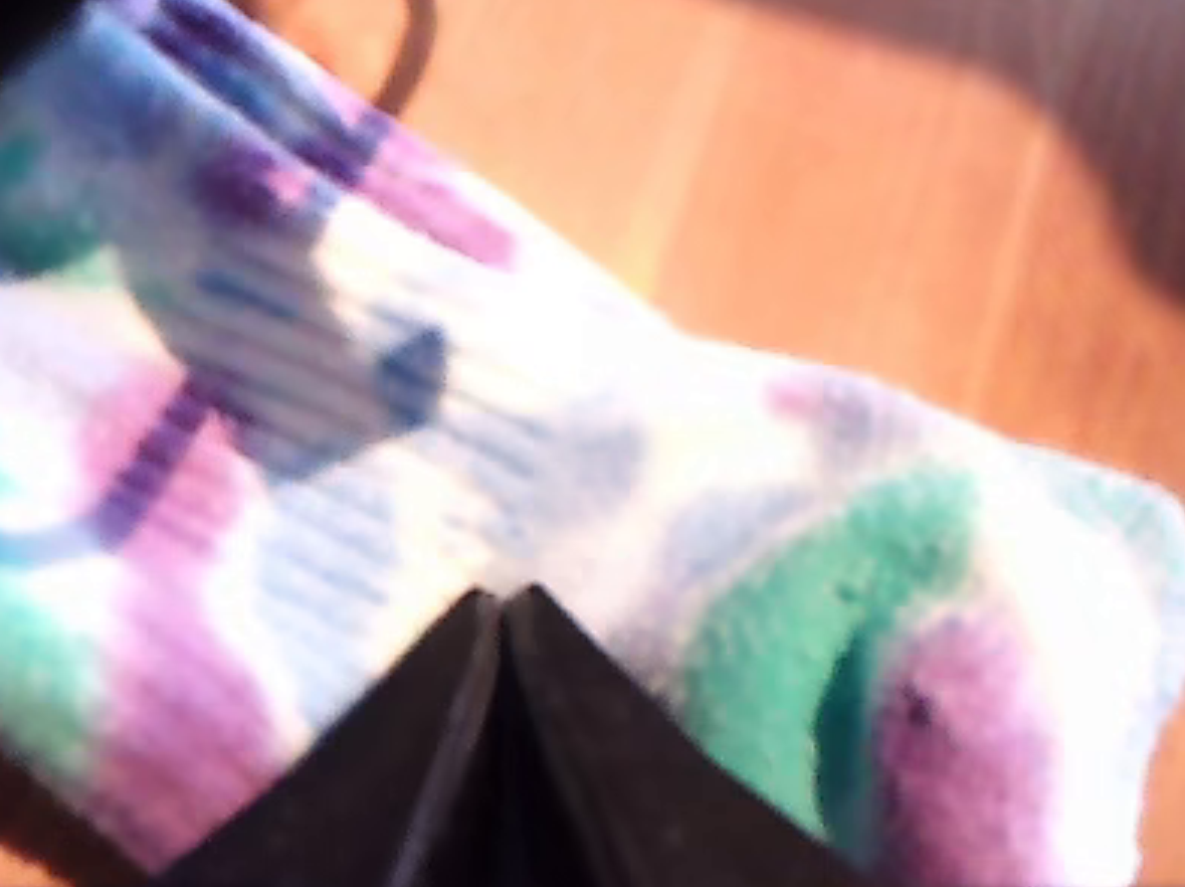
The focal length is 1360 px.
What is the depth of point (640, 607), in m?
0.13
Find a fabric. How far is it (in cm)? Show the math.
Location: (119, 435)
Opposite edges: (131, 853), (483, 186)
Apparent size = √((483 − 131)² + (853 − 186)²) = 754 px
Actual size ≈ 7.6 cm
Distance from the camera = focal length × actual size / apparent size = 1360 × 7.6 / 754 = 13.7 cm
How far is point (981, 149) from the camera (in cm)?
18.0
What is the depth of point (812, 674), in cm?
12.6
